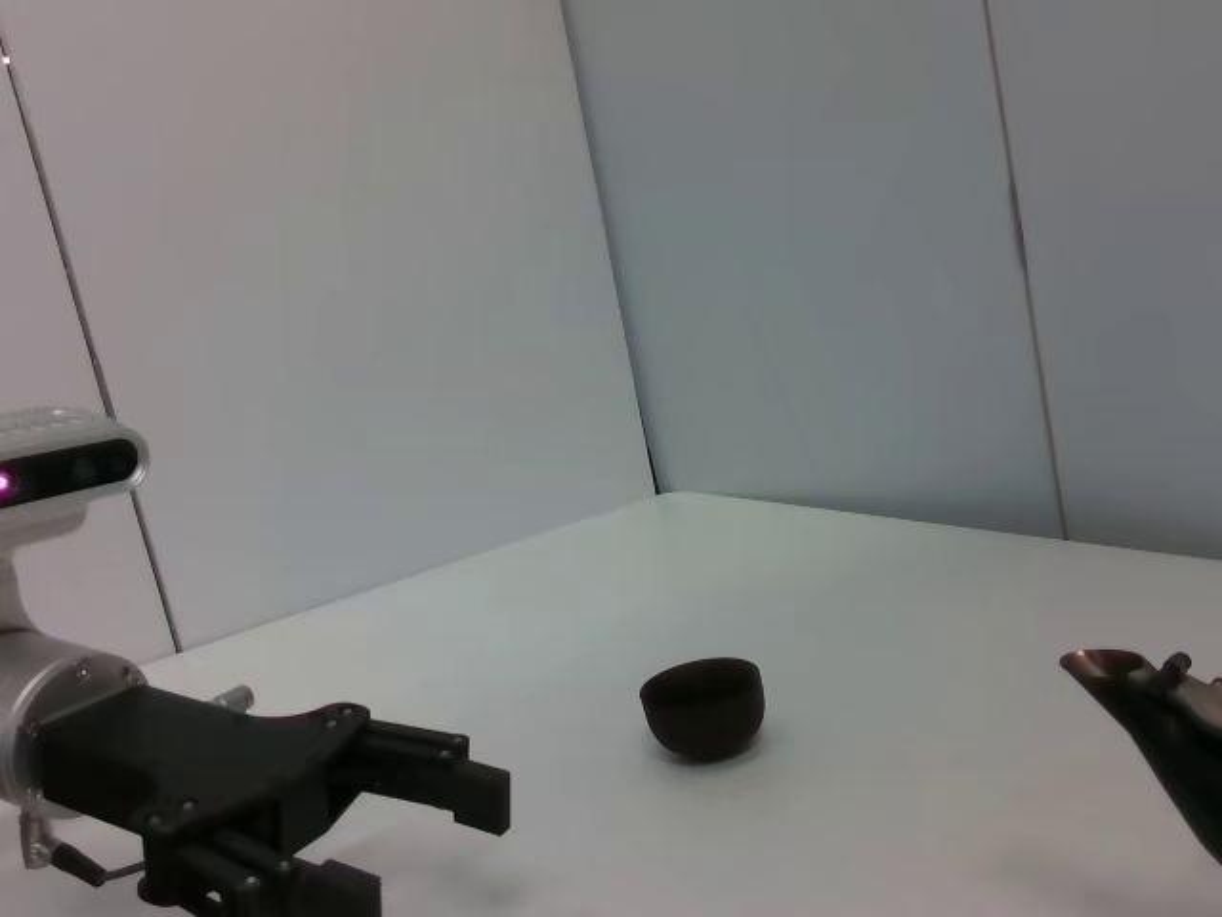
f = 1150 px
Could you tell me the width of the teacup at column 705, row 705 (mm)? To fit around the teacup at column 705, row 705, the fingers should spread 49 millimeters.
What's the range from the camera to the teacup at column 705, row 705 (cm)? The teacup at column 705, row 705 has a depth from the camera of 46.0 centimeters.
